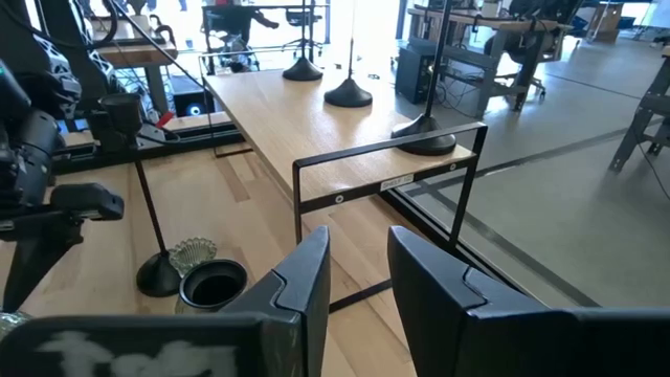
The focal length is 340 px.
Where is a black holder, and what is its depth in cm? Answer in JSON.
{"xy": [433, 147], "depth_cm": 33.5}
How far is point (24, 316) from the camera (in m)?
0.32
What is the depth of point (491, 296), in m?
0.06
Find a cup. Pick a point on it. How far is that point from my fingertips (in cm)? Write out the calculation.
Where the fingertips would meet: at (366, 244), depth ≈ 10.9 cm
Cup: at (213, 284), depth ≈ 17.8 cm
Ahead = object depth - fingertip depth = 17.8 - 10.9 = 6.9 cm
Right of the fingertips ≈ -7.4 cm
Down from the fingertips ≈ 3.3 cm
Distance = sqrt(ahead^2 + right^2 + down^2) = sqrt(6.9^2 + (-7.4)^2 + 3.3^2) = 10.6 cm
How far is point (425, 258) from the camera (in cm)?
8.2
